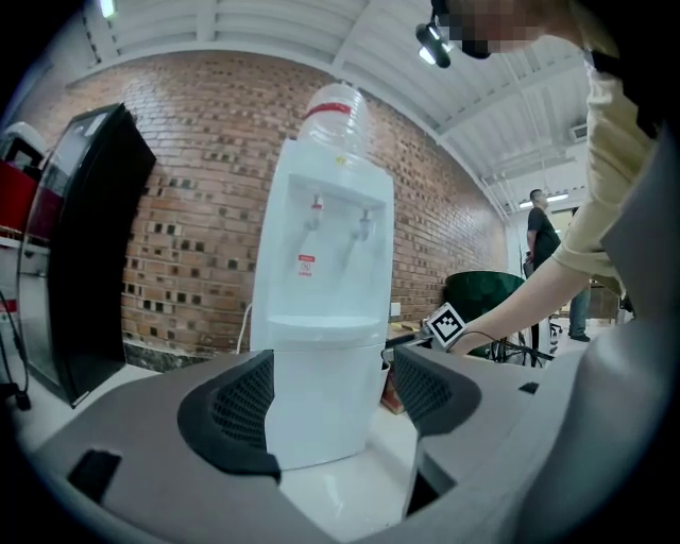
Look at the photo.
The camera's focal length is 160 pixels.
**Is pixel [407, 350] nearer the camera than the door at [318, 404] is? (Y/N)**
Y

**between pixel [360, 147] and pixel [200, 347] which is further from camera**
pixel [200, 347]

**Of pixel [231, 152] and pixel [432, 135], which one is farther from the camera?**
pixel [432, 135]

